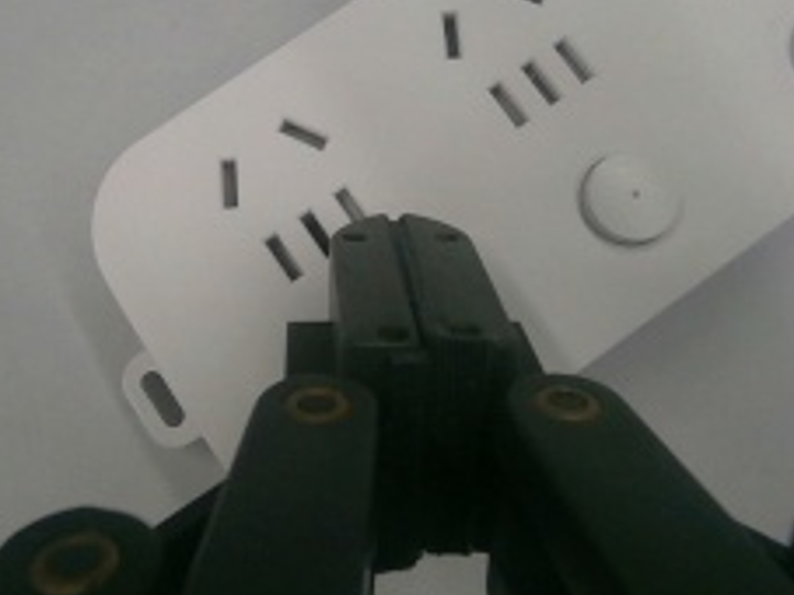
Seen from the camera, the power strip at x=641, y=61 lies at a depth of 5 inches.
Seen from the camera, the round button at x=627, y=201 lies at a depth of 4 inches.
